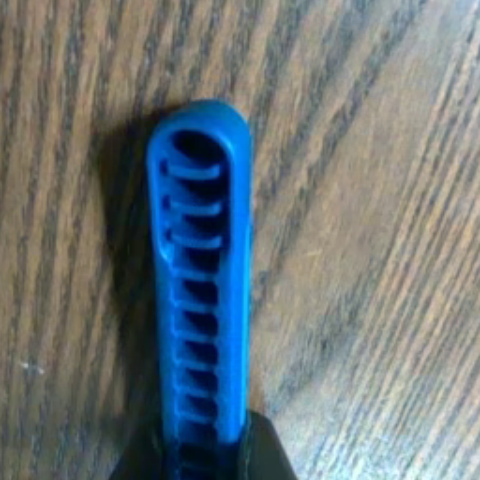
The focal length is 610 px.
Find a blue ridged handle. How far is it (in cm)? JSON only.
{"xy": [199, 147], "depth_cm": 7.2}
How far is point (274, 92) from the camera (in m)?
0.073
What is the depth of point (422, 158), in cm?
7.7
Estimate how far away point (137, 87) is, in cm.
7.2
